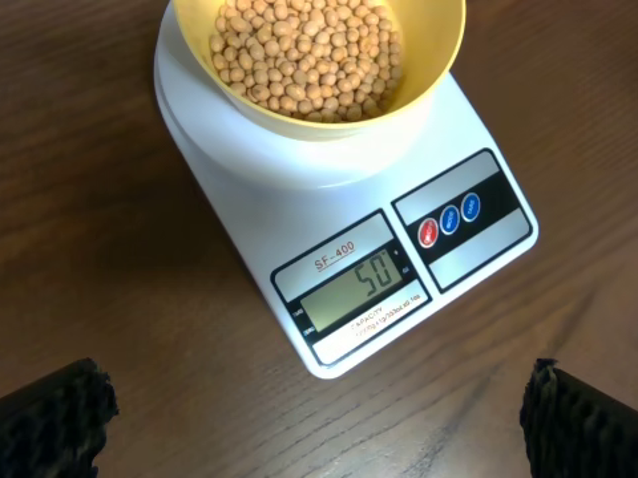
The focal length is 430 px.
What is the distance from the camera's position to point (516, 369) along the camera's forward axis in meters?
0.241

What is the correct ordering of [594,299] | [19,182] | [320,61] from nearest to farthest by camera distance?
[320,61], [19,182], [594,299]

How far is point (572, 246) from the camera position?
260 mm

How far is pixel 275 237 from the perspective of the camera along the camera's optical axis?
0.213m

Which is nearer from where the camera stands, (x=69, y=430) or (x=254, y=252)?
(x=69, y=430)

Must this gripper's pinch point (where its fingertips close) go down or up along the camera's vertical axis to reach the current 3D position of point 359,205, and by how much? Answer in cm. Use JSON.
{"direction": "up", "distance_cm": 5.1}

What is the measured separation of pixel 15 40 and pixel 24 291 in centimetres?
14.0

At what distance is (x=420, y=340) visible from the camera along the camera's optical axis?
23.7 centimetres

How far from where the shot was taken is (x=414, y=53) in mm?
208

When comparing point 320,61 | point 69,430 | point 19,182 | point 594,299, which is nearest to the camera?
point 69,430

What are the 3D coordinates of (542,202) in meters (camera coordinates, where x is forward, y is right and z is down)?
(0.263, 0.137, -0.022)

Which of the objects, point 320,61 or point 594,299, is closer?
point 320,61

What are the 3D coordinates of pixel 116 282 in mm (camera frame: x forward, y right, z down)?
(222, -104, 22)

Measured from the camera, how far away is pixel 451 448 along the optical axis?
0.751ft

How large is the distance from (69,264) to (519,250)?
239 mm

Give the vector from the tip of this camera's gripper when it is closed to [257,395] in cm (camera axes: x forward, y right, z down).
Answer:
(12.6, -3.1, 4.6)

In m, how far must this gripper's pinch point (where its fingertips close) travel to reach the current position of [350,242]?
0.129

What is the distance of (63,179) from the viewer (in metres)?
0.228

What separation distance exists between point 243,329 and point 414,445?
4.28 inches

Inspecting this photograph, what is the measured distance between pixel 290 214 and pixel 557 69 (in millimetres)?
209

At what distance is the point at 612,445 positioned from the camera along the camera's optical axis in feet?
0.224

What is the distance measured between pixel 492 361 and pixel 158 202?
204mm

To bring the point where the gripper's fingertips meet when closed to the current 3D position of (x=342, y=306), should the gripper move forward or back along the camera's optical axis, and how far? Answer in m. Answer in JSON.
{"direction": "forward", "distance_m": 0.121}

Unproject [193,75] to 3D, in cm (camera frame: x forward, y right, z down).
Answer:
(20.7, -6.0, -7.9)

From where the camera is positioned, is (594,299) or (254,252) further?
(594,299)

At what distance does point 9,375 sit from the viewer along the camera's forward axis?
0.682ft

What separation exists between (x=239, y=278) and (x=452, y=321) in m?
0.120
